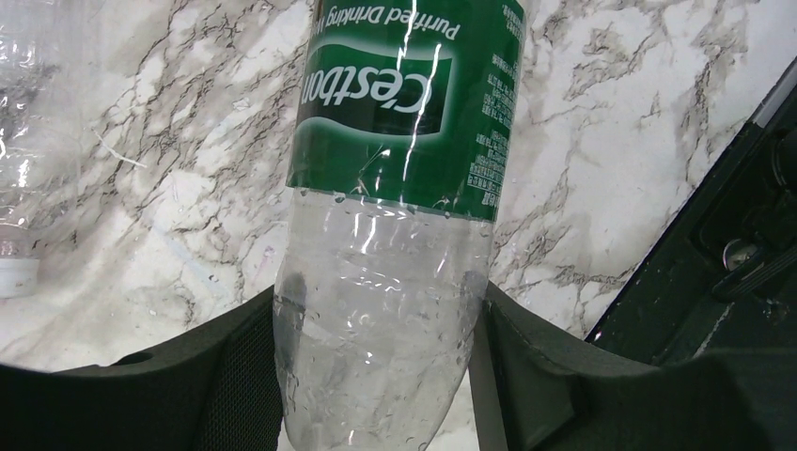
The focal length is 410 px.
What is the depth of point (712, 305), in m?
0.281
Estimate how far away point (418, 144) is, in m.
0.089
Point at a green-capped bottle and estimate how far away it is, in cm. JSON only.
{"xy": [411, 79], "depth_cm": 8.8}
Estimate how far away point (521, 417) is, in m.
0.078
